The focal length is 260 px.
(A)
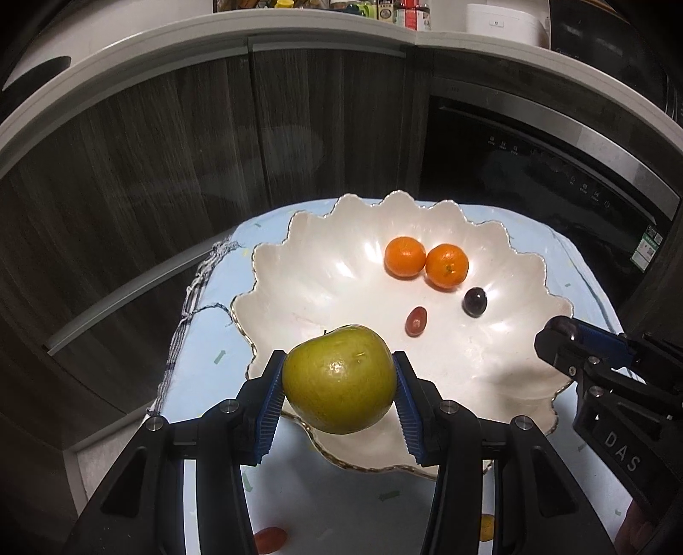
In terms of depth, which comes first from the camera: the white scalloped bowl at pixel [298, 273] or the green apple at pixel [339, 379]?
the green apple
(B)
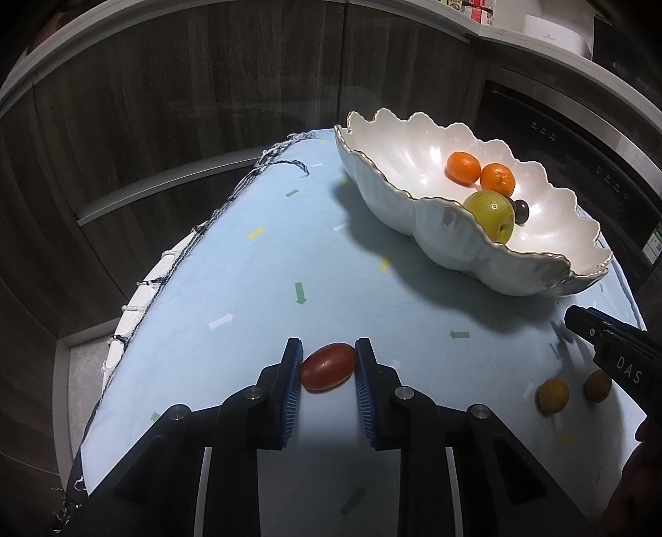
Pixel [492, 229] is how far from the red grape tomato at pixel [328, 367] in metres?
about 0.155 m
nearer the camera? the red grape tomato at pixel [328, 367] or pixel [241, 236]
the red grape tomato at pixel [328, 367]
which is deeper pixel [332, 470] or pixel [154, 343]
pixel [154, 343]
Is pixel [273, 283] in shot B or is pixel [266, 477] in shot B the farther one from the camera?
pixel [273, 283] in shot B
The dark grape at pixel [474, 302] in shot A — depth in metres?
about 0.232 m
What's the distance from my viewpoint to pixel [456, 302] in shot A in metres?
about 0.255 m
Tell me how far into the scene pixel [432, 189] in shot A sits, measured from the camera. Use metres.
about 0.622 m
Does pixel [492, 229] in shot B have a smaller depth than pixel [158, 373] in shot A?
yes
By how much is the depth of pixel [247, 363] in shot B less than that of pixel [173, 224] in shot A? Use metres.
0.249 m
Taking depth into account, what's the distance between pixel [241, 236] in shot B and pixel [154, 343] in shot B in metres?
about 0.099 m
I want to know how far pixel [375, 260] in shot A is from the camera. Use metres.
about 0.288 m
